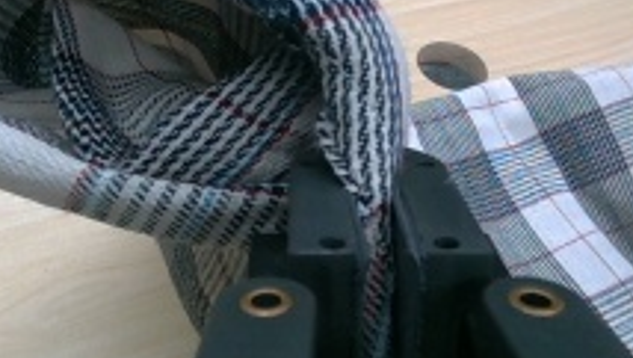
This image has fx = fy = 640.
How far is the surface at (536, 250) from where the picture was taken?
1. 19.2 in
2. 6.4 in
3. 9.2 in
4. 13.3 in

4

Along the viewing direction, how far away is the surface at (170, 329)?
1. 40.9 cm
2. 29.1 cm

2

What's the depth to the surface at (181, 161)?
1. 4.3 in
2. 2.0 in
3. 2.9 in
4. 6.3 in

1

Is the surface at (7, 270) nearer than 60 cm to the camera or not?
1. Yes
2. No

1

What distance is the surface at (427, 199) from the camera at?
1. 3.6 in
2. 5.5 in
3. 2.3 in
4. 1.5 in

1

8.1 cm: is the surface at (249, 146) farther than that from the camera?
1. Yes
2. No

1

